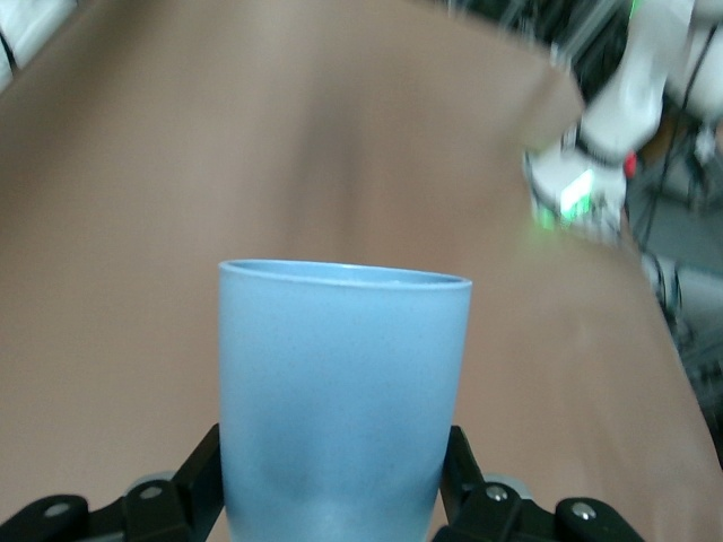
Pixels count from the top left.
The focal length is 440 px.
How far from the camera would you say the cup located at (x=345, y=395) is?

11.3 centimeters

